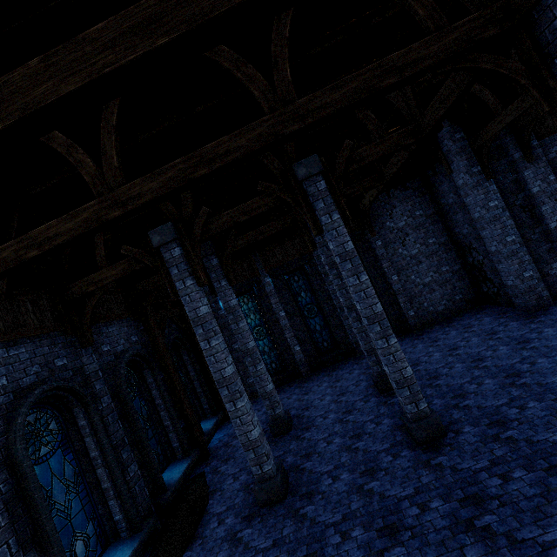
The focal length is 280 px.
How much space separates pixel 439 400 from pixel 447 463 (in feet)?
7.86

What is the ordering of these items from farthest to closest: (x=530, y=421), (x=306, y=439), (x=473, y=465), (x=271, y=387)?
(x=271, y=387)
(x=306, y=439)
(x=530, y=421)
(x=473, y=465)

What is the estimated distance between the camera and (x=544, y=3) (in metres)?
3.60

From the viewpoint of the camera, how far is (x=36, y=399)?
5703 millimetres

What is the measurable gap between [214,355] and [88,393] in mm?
3515

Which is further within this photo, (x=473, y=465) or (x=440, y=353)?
(x=440, y=353)

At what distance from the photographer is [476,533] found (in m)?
4.20

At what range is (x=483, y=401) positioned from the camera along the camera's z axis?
22.9ft

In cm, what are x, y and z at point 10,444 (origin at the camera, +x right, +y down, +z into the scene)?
(-494, 306, 514)

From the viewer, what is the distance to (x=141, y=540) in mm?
6465

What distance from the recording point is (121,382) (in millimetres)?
8148

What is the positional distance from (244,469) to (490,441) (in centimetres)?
663

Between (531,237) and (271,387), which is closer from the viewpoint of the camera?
(271,387)

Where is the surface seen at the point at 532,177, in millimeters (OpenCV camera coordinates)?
(9707, -3880, 10656)

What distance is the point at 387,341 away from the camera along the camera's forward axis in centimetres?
659

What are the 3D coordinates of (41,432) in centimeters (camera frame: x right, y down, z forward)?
(-525, 342, 616)

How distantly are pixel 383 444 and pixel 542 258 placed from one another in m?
9.86

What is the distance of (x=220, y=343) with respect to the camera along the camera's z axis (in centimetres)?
699

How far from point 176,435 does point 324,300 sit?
29.2ft

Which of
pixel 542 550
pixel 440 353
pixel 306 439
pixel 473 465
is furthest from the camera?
pixel 440 353

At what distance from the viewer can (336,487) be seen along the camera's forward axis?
20.6 feet

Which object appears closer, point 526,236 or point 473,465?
point 473,465

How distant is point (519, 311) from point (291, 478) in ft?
35.7
